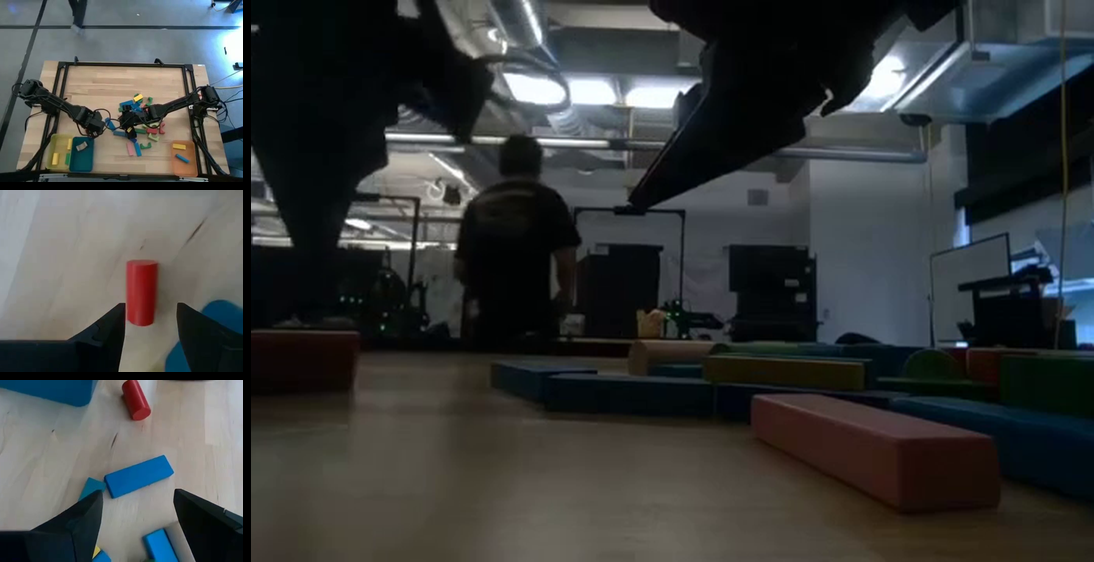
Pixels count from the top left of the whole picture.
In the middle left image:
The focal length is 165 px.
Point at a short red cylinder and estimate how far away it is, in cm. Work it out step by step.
Pixel: (141, 292)
Edge pixels: (126, 293), (156, 293)
Apparent size = 156 − 126 = 30 px
Actual size ≈ 2.9 cm
Depth = focal length × actual size / apparent size = 165 × 2.9 / 30 = 15.9 cm
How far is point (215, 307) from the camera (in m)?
0.169
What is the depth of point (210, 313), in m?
0.170
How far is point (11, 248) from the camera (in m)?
0.170
